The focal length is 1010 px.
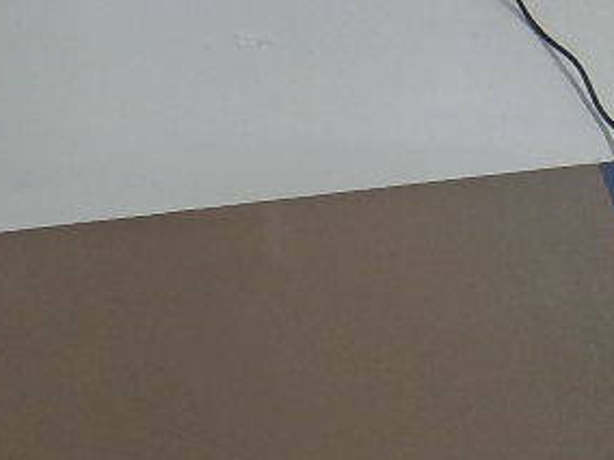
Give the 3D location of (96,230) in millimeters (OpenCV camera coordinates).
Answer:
(-107, 0, 512)

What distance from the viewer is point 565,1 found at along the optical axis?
0.775 metres

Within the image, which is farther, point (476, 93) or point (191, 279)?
point (476, 93)

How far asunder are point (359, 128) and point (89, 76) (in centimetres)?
18.7

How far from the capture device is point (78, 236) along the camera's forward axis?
0.508 m

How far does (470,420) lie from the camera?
1.559 feet

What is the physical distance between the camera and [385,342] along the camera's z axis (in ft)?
1.617

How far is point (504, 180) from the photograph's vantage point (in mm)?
551

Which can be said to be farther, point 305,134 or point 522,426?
point 305,134

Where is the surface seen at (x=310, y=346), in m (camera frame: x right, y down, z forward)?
(0.002, 0.057, 0.488)

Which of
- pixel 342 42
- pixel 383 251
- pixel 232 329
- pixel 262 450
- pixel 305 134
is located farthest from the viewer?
pixel 342 42

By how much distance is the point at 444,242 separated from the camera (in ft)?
1.727

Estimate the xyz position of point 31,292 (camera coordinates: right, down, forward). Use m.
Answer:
(-0.136, 0.031, 0.489)

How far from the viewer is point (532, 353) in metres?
0.498

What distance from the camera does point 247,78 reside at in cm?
70.7

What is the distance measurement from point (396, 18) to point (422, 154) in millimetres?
119

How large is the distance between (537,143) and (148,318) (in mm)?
334

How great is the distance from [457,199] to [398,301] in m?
0.071

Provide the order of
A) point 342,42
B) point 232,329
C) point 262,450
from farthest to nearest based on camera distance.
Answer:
point 342,42, point 232,329, point 262,450

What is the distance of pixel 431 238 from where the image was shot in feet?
1.730

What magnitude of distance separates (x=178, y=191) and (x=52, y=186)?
8.0 cm

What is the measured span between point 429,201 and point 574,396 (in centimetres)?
12.6

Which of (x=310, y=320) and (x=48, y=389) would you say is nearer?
(x=48, y=389)
